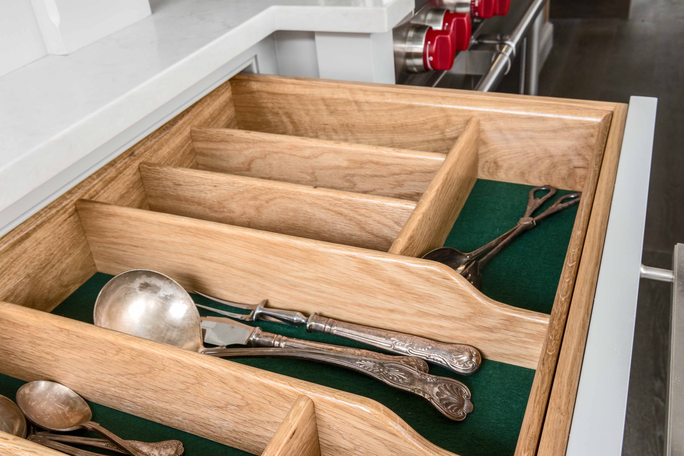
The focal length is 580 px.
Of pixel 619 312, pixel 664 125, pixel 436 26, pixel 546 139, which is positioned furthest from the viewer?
pixel 664 125

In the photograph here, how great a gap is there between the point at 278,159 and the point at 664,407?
1367 millimetres

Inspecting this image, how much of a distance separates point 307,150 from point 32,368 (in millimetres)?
478

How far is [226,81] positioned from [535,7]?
123 centimetres

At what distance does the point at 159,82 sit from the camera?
2.67ft

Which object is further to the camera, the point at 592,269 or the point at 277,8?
the point at 277,8

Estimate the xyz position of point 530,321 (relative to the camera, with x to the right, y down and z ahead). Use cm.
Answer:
(20, 10, 61)

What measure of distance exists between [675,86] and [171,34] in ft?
9.90

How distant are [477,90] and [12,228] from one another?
844mm

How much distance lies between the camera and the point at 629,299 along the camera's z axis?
0.58m

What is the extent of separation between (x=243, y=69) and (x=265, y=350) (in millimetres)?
618

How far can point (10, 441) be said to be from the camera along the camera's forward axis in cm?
50

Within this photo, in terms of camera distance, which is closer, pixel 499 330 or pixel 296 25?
pixel 499 330

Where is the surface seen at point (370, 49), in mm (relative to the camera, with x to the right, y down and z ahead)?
(50, -318, 1040)

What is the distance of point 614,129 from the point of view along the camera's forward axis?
2.77 feet

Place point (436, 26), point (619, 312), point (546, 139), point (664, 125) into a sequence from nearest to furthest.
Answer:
point (619, 312) → point (546, 139) → point (436, 26) → point (664, 125)

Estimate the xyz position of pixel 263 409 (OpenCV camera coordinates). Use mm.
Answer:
(-73, 170, 546)

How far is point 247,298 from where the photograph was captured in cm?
76

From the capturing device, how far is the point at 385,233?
0.79m

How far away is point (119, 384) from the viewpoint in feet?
2.05

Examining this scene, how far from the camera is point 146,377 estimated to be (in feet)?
1.96

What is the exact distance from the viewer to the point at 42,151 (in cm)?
65
